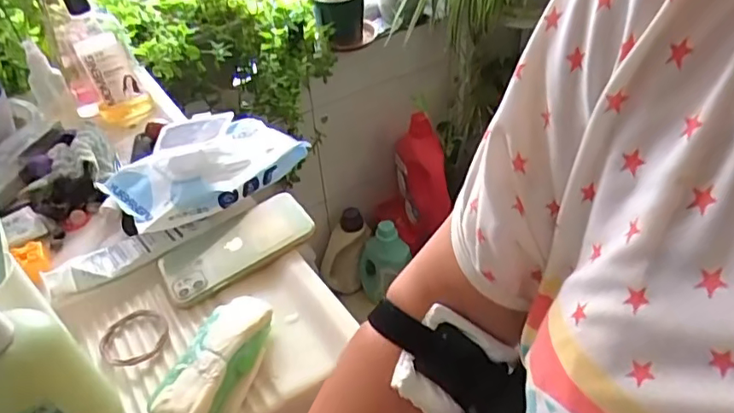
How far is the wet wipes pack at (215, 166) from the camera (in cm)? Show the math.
Endpoints: (136, 232), (309, 143)
True span: about 21.6 cm
Apparent span = sqrt((309 - 136)^2 + (232 - 143)^2) = 195 px
Focal length: about 550 px
Distance from the camera = focal length * true span / apparent span = 550 * 21.6 / 195 = 60.9 cm
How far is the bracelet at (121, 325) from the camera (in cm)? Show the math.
Endpoints: (101, 338), (168, 338)
True span: about 6.0 cm
Apparent span = 168 - 101 = 67 px
Distance from the camera = focal length * true span / apparent span = 550 * 6.0 / 67 = 49.3 cm
